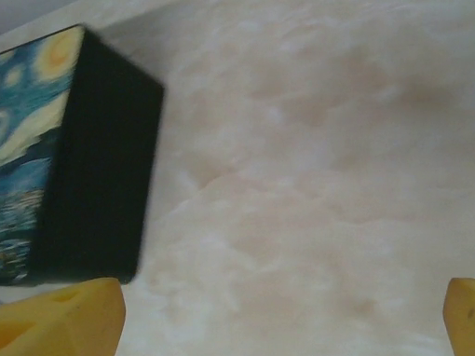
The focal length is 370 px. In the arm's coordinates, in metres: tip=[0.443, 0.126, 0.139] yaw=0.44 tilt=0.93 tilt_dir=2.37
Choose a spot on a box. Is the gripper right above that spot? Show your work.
Box: pixel (72, 112)
Going straight down, the gripper lands at: (383, 303)
Error right in the picture ~ -0.170 m
Error up in the picture ~ 0.118 m
Picture right, in the arm's axes = (cos(yaw), sin(yaw)) = (cos(0.44), sin(0.44)) = (0.905, 0.426)
Picture up, in the arm's axes = (-sin(yaw), cos(yaw)) = (-0.426, 0.905)
Move = error right * picture right + error up * picture up = -0.170 * (0.905, 0.426) + 0.118 * (-0.426, 0.905) = (-0.204, 0.034) m
New position = tip + move = (0.443, 0.126) + (-0.204, 0.034) = (0.239, 0.160) m
Distance to move = sqrt((-0.204)**2 + 0.034**2) = 0.207 m
Lined up (within 0.02 m)? 0.207 >= 0.02, so no
